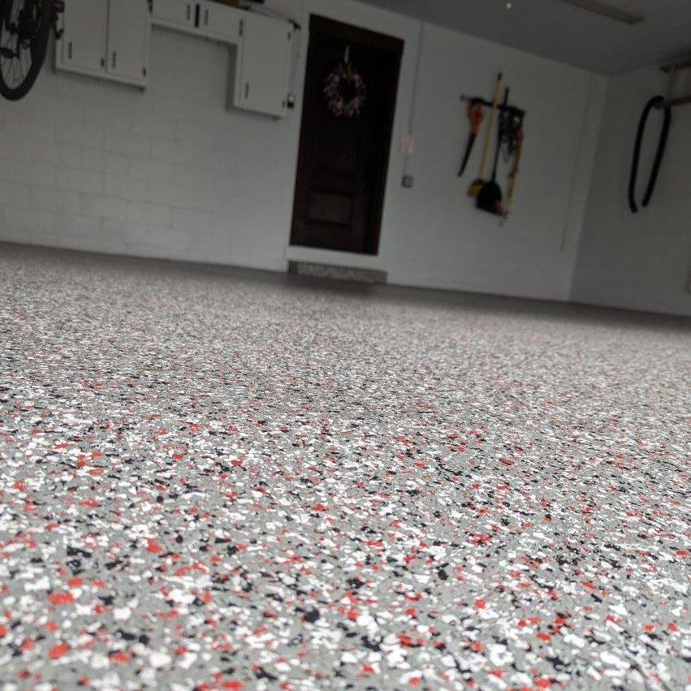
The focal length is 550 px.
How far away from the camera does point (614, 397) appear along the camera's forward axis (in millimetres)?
1044

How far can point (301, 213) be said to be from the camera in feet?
19.1

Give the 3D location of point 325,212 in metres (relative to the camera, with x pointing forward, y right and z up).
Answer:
(5.96, -0.22, 1.44)

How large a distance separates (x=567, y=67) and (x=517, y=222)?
6.32 feet

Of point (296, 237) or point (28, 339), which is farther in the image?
point (296, 237)

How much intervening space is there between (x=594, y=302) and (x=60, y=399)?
7190mm

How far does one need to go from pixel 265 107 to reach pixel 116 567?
17.6 ft

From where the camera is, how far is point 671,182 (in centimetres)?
603

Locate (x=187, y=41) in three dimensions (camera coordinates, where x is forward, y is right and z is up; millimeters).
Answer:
(4988, -1429, 2740)

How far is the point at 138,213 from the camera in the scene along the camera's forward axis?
517 centimetres

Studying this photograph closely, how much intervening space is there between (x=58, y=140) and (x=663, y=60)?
633 centimetres

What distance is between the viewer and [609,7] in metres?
5.01

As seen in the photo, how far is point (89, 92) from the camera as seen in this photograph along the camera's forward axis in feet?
15.8

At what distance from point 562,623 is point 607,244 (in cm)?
735

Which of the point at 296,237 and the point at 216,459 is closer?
the point at 216,459

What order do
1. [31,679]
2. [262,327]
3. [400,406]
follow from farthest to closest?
1. [262,327]
2. [400,406]
3. [31,679]

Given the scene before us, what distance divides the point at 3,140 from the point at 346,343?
186 inches

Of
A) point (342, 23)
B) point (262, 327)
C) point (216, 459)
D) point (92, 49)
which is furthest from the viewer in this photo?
point (342, 23)

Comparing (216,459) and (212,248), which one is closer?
(216,459)

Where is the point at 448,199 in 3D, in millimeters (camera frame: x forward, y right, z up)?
(6340, 1183, 1676)

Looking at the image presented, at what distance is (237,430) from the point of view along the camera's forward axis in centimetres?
58

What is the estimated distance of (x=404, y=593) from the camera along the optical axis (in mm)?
329

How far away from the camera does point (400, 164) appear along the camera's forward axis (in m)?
6.01
